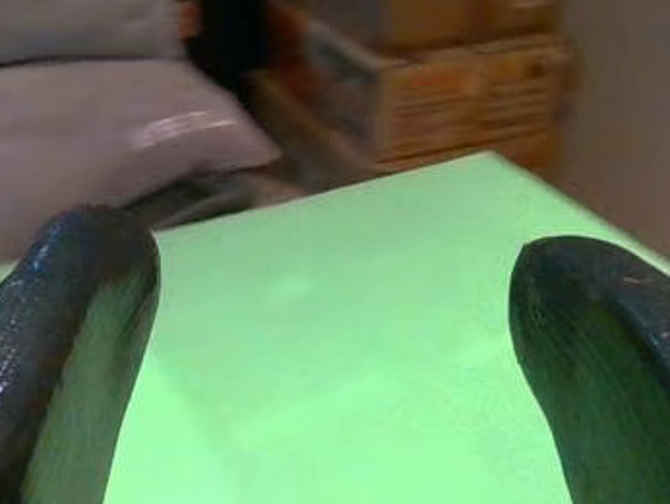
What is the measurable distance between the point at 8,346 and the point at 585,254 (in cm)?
6.2

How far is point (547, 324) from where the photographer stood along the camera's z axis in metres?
0.098

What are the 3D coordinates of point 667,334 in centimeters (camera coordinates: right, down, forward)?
(3.0, 0.7, 7.6)

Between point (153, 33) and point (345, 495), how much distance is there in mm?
671

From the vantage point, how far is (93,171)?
804mm

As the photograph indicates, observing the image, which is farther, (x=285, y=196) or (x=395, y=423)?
(x=285, y=196)

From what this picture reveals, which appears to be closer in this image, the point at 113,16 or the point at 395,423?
the point at 395,423

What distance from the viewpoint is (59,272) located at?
0.078m

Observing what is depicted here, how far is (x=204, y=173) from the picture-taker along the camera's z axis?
0.874 meters

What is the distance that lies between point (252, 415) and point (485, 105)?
2.838 ft

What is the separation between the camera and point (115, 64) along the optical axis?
0.873 m

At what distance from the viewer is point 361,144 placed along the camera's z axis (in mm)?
1188

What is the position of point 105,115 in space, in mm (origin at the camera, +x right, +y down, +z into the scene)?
(-249, -148, 828)

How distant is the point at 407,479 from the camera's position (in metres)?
0.387

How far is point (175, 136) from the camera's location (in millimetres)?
855

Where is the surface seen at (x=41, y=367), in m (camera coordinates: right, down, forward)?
(-0.025, 0.010, 0.066)

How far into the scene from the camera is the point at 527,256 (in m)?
0.103

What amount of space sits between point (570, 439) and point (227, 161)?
0.826m

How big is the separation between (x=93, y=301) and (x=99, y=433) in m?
0.015
